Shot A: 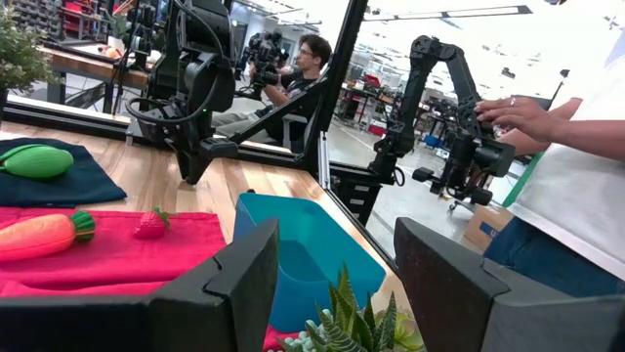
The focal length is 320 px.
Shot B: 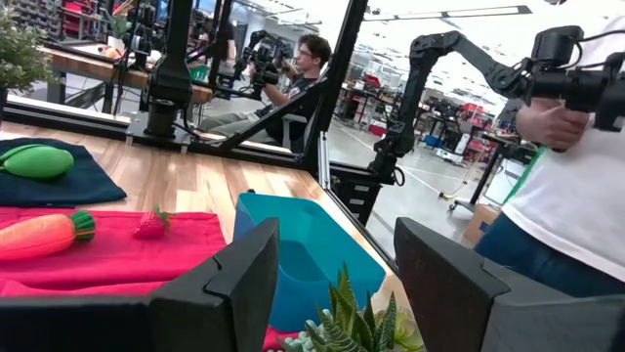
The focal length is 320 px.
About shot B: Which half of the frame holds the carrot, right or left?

left

